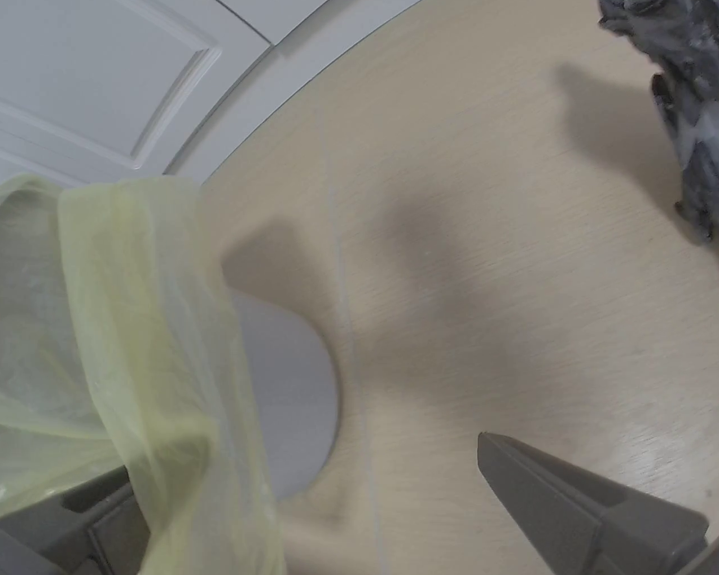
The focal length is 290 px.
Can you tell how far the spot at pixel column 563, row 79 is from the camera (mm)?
Approximately 182 millimeters
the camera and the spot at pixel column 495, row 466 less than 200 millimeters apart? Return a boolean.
True
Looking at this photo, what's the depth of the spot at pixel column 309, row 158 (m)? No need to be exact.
Approximately 0.35 meters
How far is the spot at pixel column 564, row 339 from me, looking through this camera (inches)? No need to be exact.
Approximately 6 inches
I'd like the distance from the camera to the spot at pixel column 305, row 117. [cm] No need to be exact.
Approximately 38 centimeters
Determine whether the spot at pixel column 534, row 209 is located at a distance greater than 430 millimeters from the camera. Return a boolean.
False
